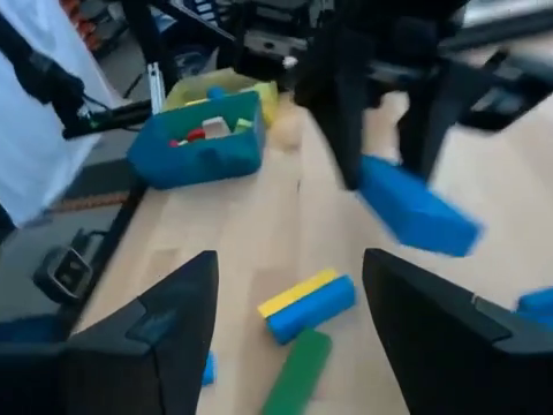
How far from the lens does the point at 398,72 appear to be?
0.22 m

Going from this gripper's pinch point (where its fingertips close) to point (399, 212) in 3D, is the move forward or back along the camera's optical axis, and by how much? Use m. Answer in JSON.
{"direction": "forward", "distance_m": 0.037}

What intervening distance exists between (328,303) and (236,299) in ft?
0.31

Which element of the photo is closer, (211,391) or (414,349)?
(414,349)

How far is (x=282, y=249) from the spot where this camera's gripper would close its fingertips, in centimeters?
28.0

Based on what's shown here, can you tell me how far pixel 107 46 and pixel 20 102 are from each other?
193.6 cm

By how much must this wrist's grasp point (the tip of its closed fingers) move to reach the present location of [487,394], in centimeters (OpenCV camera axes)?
(3.0, 1.1, -5.0)

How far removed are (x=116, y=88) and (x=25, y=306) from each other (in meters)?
2.40

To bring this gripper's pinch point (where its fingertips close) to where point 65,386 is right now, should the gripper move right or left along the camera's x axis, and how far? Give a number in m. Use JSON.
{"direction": "left", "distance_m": 0.024}

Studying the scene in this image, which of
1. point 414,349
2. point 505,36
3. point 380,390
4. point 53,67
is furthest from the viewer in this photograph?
point 53,67

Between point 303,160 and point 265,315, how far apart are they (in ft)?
0.83

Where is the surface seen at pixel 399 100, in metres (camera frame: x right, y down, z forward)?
(0.179, -0.157, 0.560)

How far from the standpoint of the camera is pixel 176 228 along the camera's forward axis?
0.46 metres

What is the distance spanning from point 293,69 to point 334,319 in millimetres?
200

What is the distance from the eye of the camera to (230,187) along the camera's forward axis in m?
0.50

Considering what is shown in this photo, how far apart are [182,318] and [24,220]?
2.66 m

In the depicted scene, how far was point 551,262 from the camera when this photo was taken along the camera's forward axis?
1.013ft

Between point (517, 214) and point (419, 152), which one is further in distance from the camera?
point (517, 214)

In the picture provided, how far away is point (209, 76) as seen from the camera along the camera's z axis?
0.67 meters

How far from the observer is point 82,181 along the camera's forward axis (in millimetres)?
2474

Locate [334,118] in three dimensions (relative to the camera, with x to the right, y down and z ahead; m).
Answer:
(0.031, -0.048, 0.205)

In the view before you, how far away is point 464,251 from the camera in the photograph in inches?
5.59

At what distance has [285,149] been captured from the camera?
0.54m

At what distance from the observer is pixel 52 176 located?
2.43 meters

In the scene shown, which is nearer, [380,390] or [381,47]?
[381,47]

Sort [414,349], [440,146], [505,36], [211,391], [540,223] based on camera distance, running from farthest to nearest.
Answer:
[505,36] → [540,223] → [211,391] → [440,146] → [414,349]

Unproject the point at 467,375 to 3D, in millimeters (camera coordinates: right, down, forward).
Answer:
(32, 28, 64)
